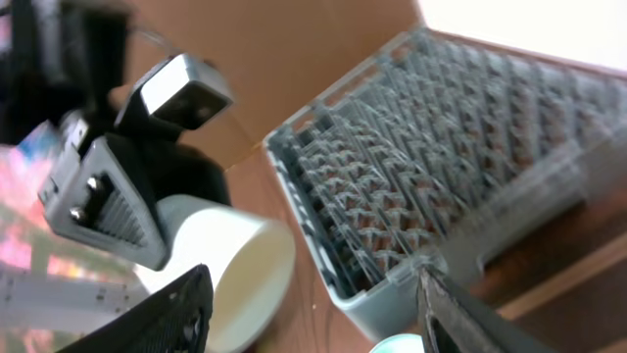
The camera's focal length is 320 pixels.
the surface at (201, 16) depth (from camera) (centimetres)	75.6
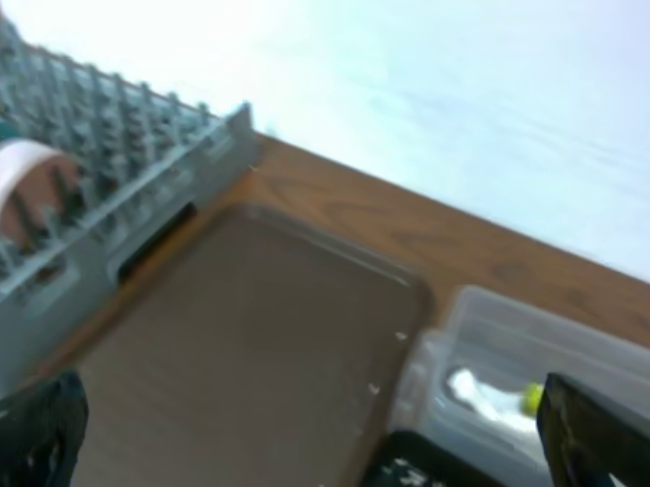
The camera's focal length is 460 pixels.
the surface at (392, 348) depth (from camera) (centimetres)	49.6
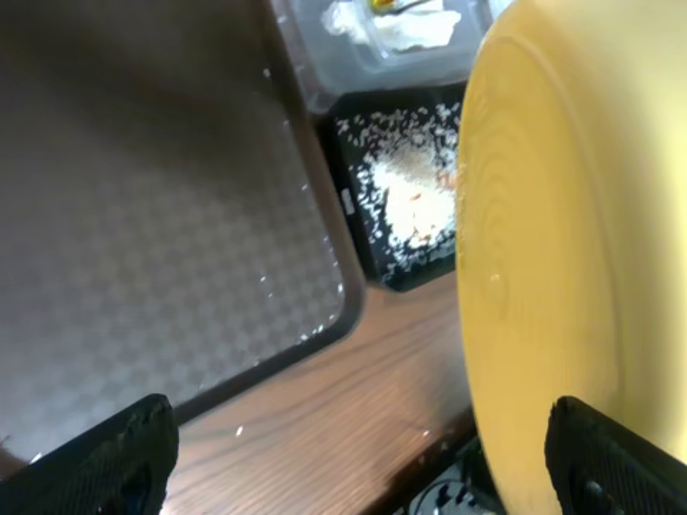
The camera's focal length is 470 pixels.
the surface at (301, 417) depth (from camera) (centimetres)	39.7
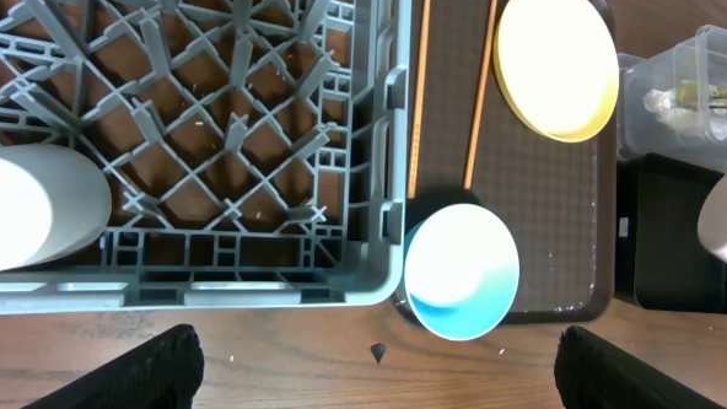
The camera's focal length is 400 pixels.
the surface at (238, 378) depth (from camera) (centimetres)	32.3
